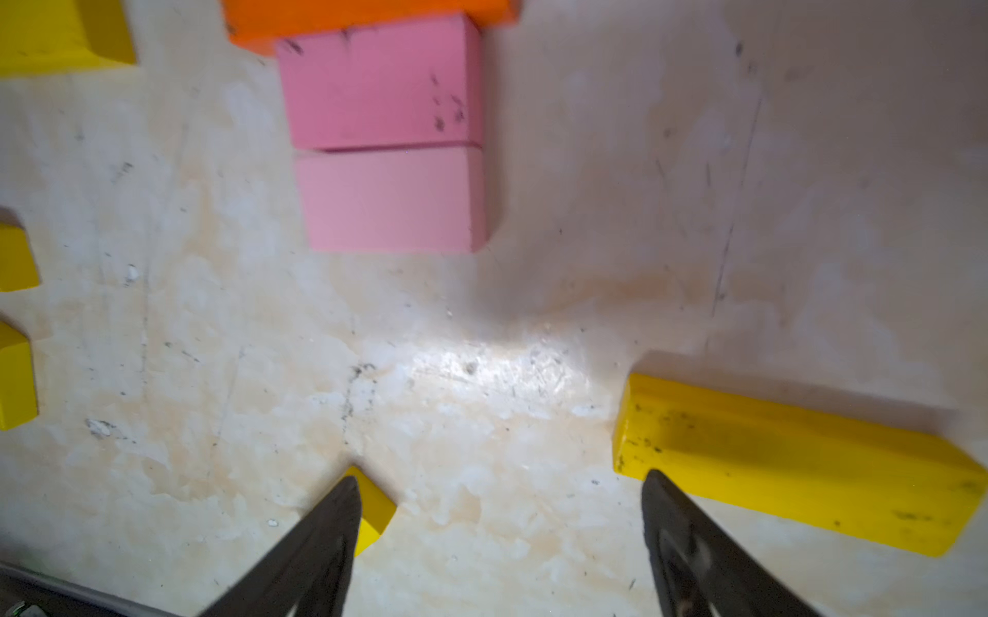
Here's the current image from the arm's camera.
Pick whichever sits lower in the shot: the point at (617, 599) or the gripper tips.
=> The point at (617, 599)
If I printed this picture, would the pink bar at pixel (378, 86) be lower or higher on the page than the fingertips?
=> Higher
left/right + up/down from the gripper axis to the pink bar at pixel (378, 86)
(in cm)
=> Left: 3.5 cm / up: 9.6 cm
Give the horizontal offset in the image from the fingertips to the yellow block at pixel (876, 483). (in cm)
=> Right: 10.9 cm
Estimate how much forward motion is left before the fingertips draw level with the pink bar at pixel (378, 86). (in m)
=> Roughly 0.052 m
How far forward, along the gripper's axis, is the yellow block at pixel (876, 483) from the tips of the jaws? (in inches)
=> Roughly 0.2 in
